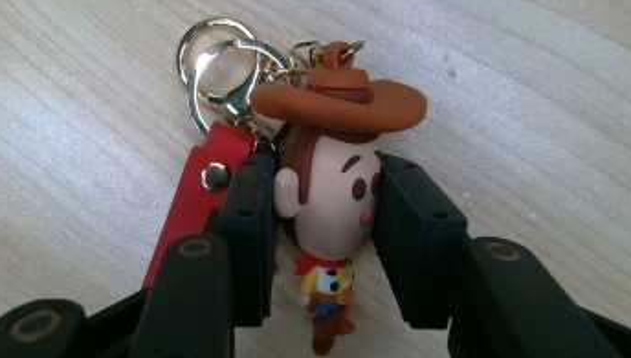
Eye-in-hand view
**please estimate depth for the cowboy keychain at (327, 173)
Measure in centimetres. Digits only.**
8.1

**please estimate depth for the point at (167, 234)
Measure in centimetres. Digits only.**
8.9

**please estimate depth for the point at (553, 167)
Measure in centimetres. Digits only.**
11.8

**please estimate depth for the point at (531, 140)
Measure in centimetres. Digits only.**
11.7

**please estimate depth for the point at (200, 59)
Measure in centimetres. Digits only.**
10.8

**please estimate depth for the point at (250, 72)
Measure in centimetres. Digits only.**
10.9

